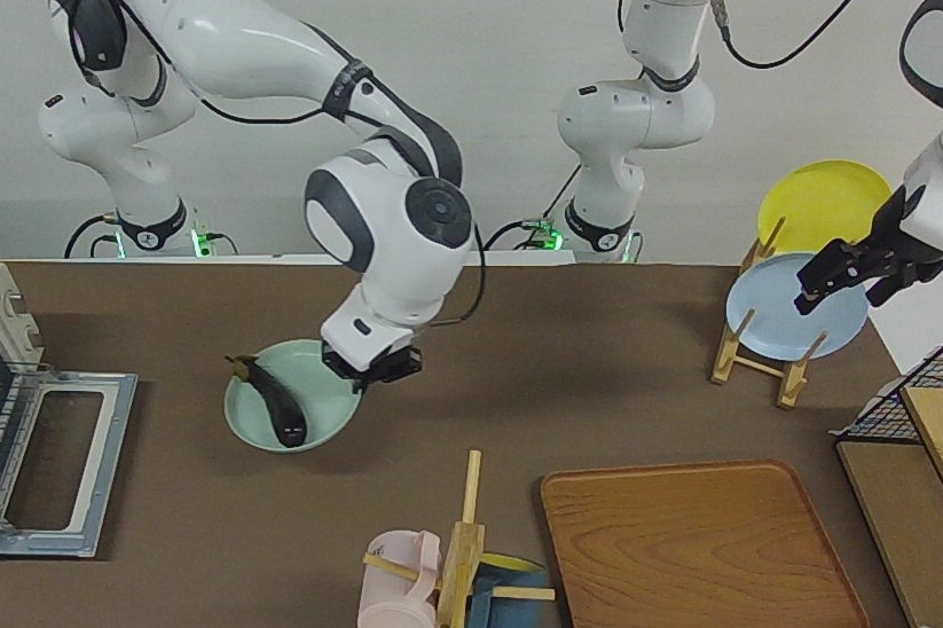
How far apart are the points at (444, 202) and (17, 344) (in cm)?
68.9
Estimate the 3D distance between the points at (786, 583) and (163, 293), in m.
1.028
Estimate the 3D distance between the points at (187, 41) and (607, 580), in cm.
78.9
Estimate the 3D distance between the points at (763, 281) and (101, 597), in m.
1.040
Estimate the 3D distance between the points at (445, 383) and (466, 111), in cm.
90.4
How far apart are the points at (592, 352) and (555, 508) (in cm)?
30.1
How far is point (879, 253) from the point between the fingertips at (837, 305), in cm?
11.0
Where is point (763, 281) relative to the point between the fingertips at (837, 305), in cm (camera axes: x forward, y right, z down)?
26.5, 6.4, -7.2
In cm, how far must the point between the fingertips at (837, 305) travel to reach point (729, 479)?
29.8
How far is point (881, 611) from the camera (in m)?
0.895
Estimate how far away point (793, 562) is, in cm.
93.0
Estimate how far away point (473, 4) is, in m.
1.490
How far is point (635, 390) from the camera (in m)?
1.088
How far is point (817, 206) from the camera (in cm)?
111.4
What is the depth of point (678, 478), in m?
0.996
